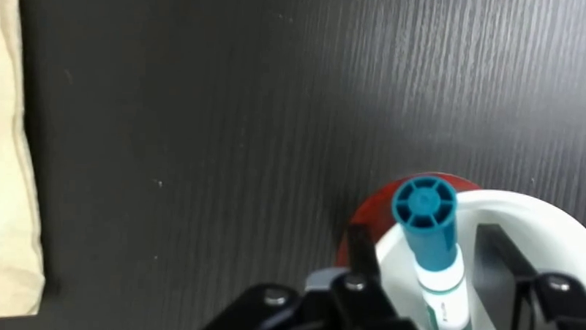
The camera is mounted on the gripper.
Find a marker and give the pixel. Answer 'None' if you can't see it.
(437, 256)
